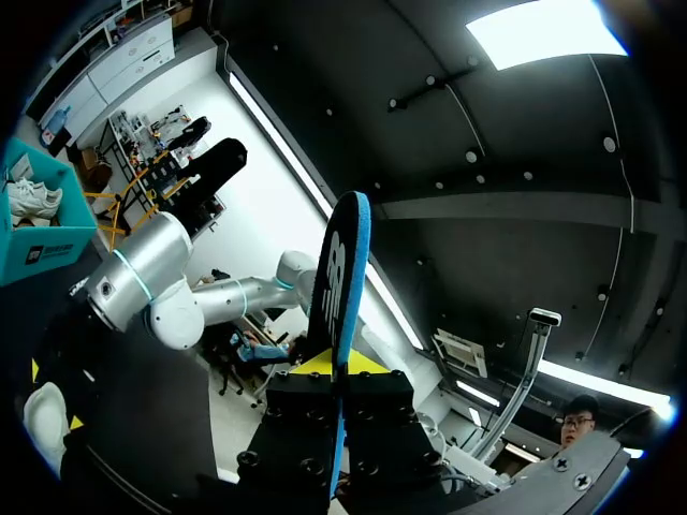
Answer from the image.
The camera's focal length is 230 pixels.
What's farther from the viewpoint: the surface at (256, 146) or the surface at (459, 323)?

The surface at (459, 323)

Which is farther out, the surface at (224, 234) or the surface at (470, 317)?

The surface at (470, 317)

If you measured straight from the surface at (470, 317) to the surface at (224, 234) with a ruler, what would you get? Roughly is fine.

4.0 m

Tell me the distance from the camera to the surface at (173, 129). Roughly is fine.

2.1 m

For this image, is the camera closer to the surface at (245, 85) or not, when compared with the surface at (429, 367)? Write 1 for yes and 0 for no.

1

